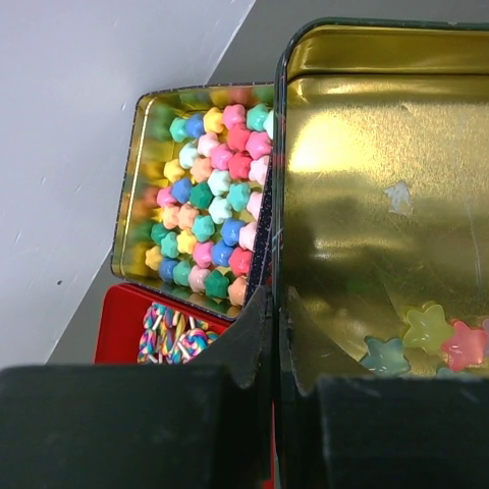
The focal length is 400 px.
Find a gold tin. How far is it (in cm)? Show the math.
Position in the image: (468, 121)
Opposite edges: (434, 300), (436, 24)
Span in pixels = sqrt((436 - 434)^2 + (300 - 24)^2) = 276 px
True span ≈ 11.2 cm
Depth = focal length * true span / span in pixels = 400 * 11.2 / 276 = 16.2 cm
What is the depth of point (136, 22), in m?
0.32
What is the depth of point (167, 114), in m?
0.38
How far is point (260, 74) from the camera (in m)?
0.35
